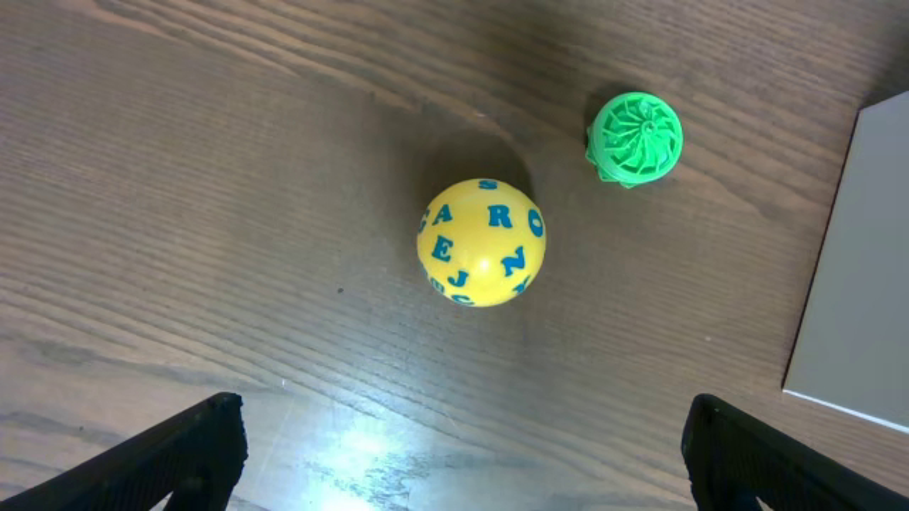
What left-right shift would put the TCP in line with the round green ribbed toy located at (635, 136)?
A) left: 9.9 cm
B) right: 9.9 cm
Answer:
B) right: 9.9 cm
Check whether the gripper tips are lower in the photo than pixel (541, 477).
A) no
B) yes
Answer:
A) no
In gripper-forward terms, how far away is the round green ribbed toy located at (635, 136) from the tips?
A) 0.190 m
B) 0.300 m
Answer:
A) 0.190 m
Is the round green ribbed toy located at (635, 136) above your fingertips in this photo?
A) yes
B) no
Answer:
A) yes
